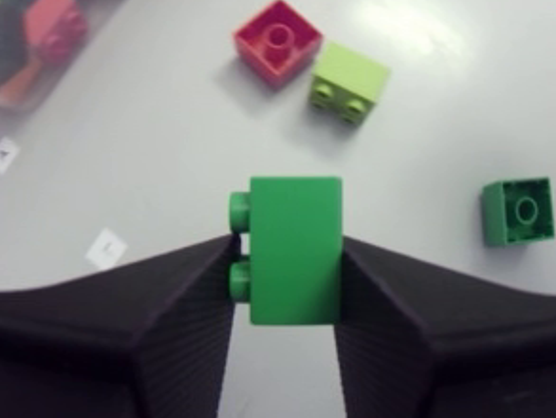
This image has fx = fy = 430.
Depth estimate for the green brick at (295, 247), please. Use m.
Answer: 0.099
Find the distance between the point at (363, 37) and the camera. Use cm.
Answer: 21.5
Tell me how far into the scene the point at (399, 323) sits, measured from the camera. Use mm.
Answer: 57
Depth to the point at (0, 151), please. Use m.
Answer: 0.207
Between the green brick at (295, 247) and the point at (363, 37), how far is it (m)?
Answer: 0.160
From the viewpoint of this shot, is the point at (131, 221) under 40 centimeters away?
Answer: Yes.
